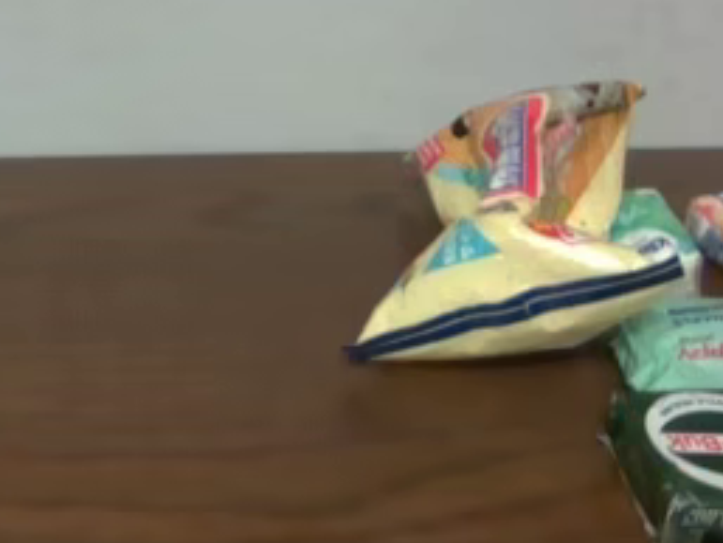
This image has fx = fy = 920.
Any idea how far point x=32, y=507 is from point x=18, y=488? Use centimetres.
approximately 1.3 centimetres
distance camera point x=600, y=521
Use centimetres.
approximately 34.1 centimetres
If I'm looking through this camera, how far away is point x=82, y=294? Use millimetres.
approximately 448 millimetres
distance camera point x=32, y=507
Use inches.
approximately 12.6 inches
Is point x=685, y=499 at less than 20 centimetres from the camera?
no
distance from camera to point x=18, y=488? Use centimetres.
approximately 32.8 centimetres
